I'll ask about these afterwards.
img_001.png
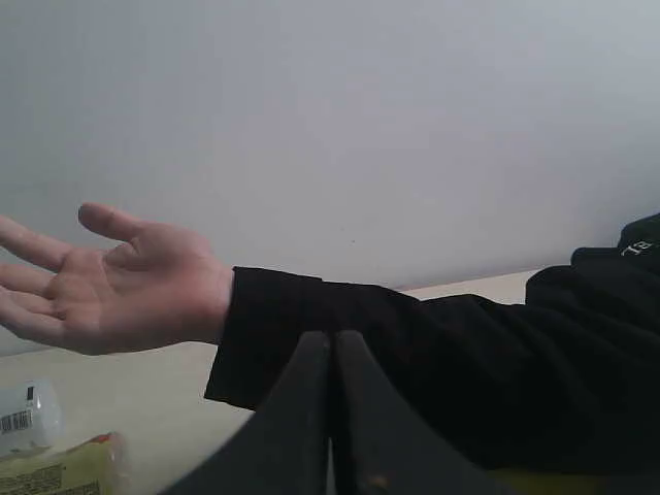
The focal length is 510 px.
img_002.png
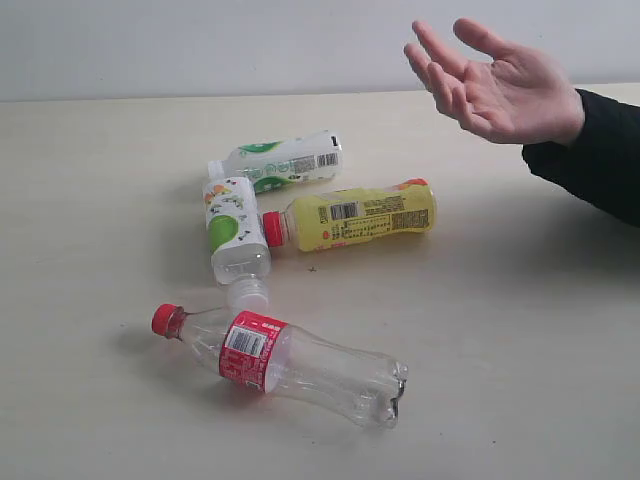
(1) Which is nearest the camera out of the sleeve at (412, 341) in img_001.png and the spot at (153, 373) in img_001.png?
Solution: the sleeve at (412, 341) in img_001.png
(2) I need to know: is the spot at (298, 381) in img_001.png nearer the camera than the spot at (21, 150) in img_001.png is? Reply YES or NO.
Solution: YES
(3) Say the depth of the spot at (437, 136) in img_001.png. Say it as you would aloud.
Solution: sixty-seven centimetres
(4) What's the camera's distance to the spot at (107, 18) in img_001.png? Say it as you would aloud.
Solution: fifty-eight centimetres
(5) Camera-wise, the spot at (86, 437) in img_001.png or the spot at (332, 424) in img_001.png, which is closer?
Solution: the spot at (332, 424) in img_001.png
